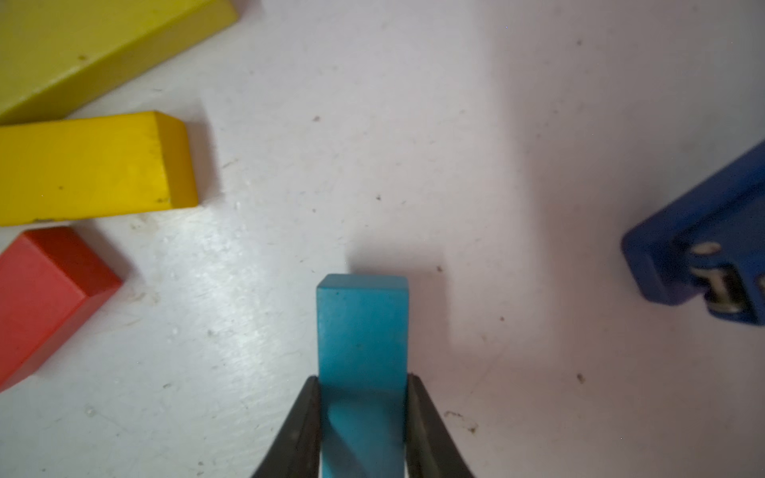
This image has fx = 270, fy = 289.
Question: Determine, in the wrist camera frame, whether the TCP must shift up or down to point straight at the light blue block seen at column 361, row 331. Return JSON.
Answer: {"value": "up"}

Question: What's the depth of the light blue block seen at column 361, row 331 in this frame? In inches, please. Return JSON.
Answer: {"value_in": 3.4}

